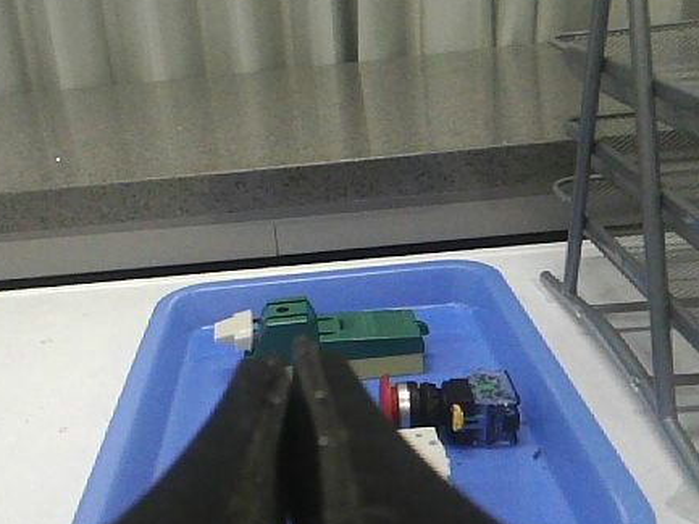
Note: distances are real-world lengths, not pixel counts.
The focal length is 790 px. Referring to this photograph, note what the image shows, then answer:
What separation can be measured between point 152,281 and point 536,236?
1.173ft

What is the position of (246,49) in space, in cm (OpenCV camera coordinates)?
(-15.9, -32.9, 120.2)

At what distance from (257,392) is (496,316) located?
476mm

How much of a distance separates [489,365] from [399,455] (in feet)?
1.529

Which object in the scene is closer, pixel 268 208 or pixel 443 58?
pixel 268 208

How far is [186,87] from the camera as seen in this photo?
1143 millimetres

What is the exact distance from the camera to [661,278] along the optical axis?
437 millimetres

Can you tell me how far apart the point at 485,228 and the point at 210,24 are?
2.221 feet

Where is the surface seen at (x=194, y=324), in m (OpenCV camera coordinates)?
(-0.121, 0.049, 0.615)

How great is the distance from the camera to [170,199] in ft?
2.324

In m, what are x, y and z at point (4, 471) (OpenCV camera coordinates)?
(-0.208, 0.126, 0.473)

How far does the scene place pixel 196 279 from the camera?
2.358 ft

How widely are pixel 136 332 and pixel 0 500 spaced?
0.202m

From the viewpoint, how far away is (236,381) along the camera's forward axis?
10.6cm

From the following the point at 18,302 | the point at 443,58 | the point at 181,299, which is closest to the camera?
the point at 181,299

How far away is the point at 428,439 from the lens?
1.334 ft

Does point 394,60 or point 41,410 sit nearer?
point 41,410

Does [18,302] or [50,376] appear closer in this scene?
[50,376]

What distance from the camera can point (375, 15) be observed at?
1.210 metres

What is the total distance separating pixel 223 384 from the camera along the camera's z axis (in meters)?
0.544

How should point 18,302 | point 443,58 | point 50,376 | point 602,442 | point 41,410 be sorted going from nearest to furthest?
point 602,442 < point 41,410 < point 50,376 < point 18,302 < point 443,58

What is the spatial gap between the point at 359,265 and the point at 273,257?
0.084 m

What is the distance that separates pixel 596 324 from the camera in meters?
0.547
